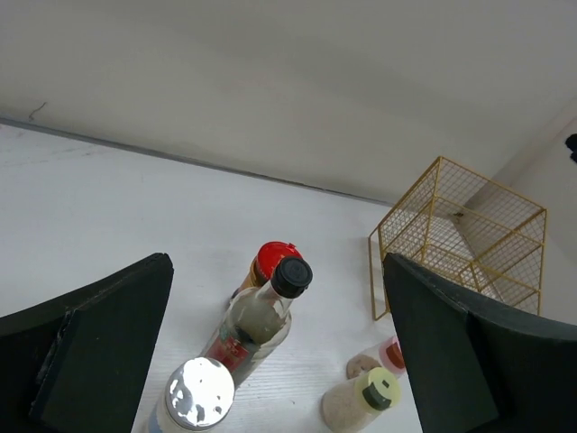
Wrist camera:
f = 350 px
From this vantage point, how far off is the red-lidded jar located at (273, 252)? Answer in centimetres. 45.4cm.
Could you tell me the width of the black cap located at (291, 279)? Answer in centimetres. 3.0cm.
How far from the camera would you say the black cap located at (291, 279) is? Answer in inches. 11.4in.
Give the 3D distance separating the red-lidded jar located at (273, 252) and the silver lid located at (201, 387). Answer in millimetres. 192mm.
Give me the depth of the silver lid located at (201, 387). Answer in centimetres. 30.1cm.
